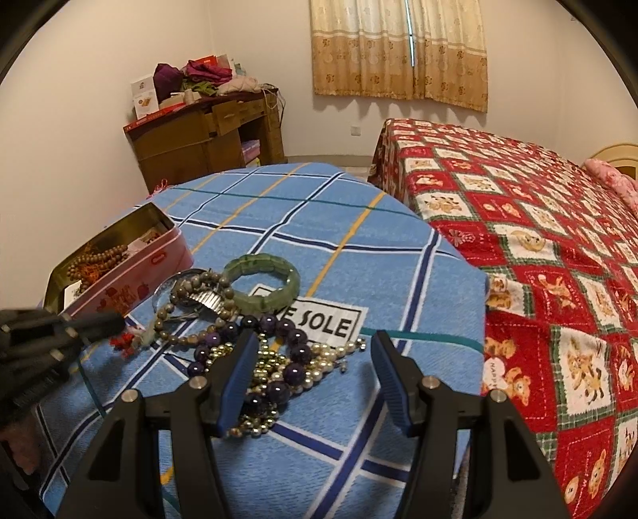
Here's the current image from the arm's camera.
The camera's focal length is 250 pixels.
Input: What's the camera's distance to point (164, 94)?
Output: Depth: 93.6 centimetres.
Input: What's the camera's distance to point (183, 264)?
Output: Depth: 22.8 centimetres.
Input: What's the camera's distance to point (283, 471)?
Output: Depth: 8.9 centimetres.
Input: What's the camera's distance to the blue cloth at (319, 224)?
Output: Depth: 25.3 centimetres.
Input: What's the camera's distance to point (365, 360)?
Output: Depth: 13.5 centimetres.
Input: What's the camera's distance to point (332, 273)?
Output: Depth: 19.8 centimetres.
